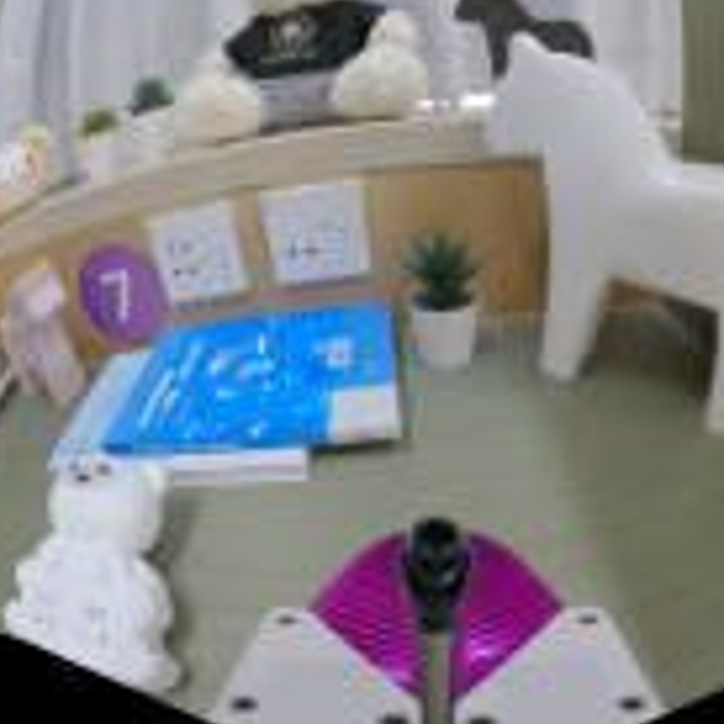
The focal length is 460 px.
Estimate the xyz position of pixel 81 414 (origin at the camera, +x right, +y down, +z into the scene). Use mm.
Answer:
(-270, 50, 379)

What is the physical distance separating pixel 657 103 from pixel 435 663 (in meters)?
0.981

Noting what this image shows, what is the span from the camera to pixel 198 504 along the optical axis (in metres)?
0.299

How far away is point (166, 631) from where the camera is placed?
0.217 m

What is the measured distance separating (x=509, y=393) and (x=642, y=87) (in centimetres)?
77.0

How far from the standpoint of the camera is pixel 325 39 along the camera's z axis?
0.359 meters

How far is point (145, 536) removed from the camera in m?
0.240

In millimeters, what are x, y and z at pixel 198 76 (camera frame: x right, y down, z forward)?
(-182, -290, 389)

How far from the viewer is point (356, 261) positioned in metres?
0.402

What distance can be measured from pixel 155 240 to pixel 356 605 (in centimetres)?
39.0

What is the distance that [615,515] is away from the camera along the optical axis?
0.783 feet

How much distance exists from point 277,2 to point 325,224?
0.747ft

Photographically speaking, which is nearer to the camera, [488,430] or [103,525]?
[103,525]

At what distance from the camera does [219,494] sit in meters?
0.305

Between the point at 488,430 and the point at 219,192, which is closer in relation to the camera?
the point at 488,430

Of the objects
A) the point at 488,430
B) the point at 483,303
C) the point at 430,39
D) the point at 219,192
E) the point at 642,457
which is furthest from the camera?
the point at 430,39

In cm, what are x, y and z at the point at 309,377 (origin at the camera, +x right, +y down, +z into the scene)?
(-4.1, 1.2, 35.3)

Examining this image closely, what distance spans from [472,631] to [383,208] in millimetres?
350

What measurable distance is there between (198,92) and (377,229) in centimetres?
22.4

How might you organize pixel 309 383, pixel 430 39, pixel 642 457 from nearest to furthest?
1. pixel 642 457
2. pixel 309 383
3. pixel 430 39

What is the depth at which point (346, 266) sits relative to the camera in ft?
1.329

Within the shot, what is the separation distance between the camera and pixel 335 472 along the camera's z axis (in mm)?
309

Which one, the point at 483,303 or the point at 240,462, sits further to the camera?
the point at 483,303
